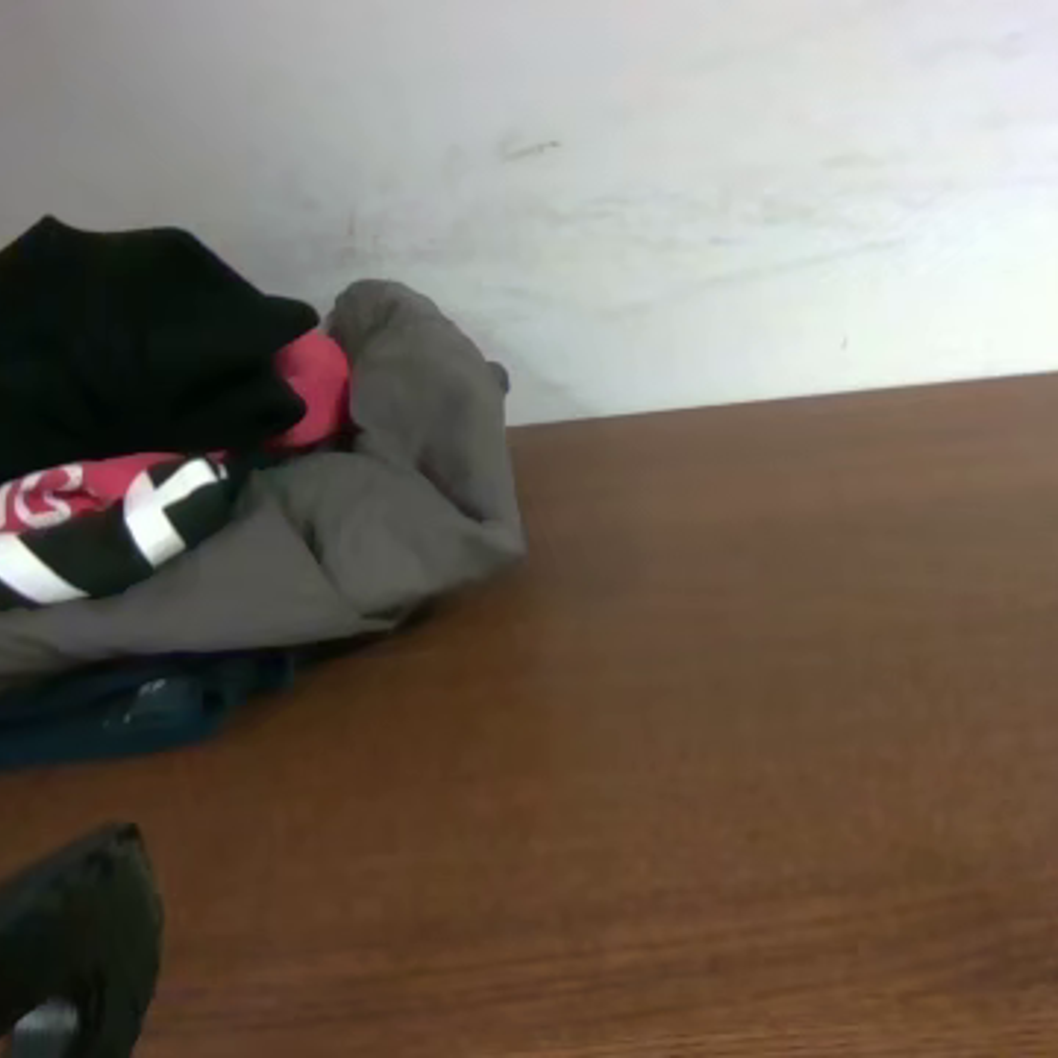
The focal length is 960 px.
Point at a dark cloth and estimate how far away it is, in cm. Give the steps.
Pixel: (148, 703)
Edges: (28, 687), (40, 766)
Span in the image = √((40 − 28)² + (766 − 687)²) = 80 px
Physical span ≈ 3.3 cm
Depth = focal length × physical span / span in the image = 960 × 3.3 / 80 = 39.6 cm
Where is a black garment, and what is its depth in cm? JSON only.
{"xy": [83, 351], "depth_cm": 39.7}
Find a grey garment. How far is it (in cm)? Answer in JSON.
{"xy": [371, 527], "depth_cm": 38.5}
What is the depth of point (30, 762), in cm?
37.7
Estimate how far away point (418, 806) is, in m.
0.342
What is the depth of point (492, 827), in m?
0.330
